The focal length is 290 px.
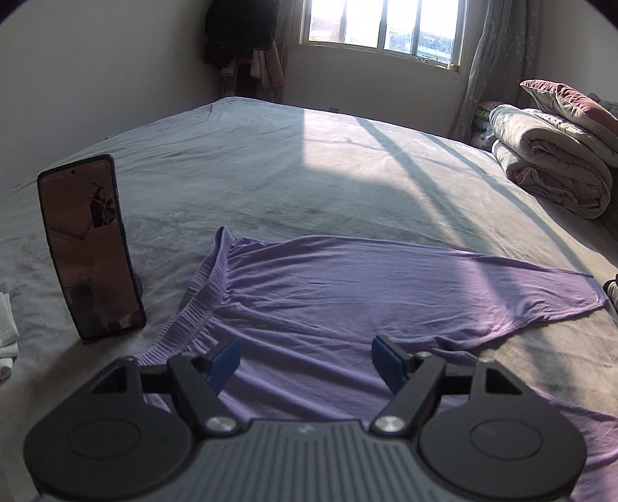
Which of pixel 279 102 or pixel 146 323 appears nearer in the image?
pixel 146 323

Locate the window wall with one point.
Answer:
[382,27]

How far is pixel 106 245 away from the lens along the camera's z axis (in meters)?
0.206

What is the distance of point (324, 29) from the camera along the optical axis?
188.0 cm

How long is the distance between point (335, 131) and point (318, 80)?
5.224ft

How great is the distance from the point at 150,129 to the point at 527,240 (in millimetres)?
1200

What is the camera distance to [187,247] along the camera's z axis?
33.8cm

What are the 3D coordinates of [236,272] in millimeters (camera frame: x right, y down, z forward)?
(-74, 0, 310)

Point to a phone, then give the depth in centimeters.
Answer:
[90, 247], 19.8 centimeters

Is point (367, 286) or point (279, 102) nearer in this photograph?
point (367, 286)

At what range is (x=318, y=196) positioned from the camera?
1.583 ft

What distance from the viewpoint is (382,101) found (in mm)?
2054

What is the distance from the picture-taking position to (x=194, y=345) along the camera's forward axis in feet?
0.741

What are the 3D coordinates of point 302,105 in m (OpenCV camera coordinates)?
(-0.023, -1.463, 2.234)

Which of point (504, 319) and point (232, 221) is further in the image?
point (232, 221)

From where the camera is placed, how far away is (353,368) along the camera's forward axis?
0.229 meters

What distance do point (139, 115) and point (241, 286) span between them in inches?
72.73

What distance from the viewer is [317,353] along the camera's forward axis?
0.777 ft

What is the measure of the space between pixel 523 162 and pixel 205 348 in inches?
44.76
